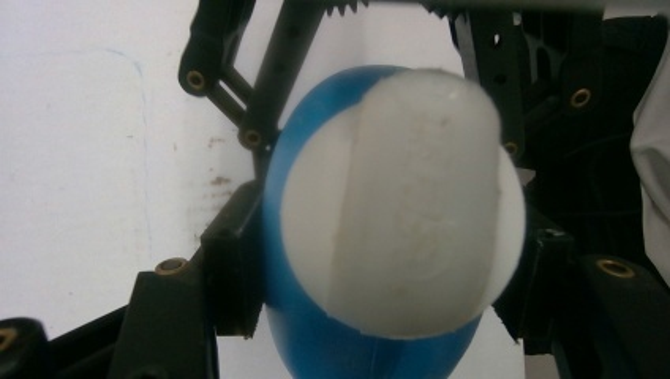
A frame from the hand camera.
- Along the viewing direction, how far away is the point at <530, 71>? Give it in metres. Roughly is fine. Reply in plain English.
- I'd say 0.10 meters.
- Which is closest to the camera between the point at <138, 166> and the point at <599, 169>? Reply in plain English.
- That's the point at <138, 166>.
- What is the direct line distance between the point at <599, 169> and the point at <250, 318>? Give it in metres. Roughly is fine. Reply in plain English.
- It's about 0.44 meters.
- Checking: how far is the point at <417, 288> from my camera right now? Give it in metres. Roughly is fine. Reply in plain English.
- I'd estimate 0.06 meters.
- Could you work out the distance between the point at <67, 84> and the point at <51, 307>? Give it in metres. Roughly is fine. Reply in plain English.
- The distance is about 0.19 meters.
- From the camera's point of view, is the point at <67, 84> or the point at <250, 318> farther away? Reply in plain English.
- The point at <67, 84>, I'd say.
